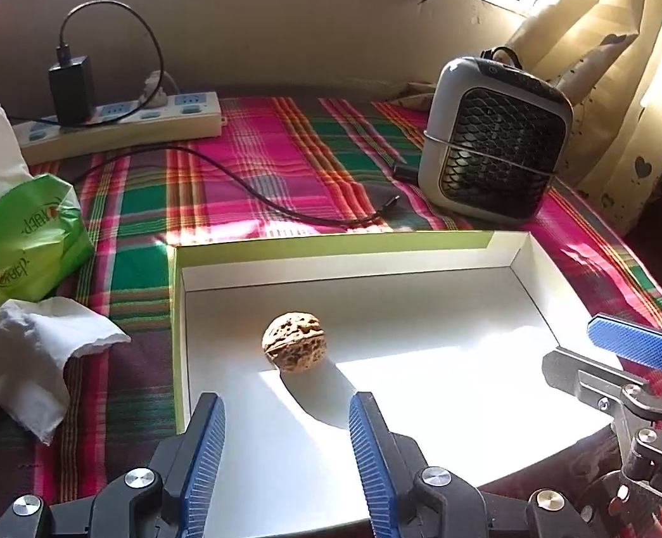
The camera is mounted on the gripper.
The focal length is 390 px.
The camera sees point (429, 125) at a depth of 0.291 m.
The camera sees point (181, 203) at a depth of 0.274 m.
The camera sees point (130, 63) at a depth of 0.420 m.
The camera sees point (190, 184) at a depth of 0.294 m.
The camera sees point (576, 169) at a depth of 0.662 m.
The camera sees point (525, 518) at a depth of 0.064 m.
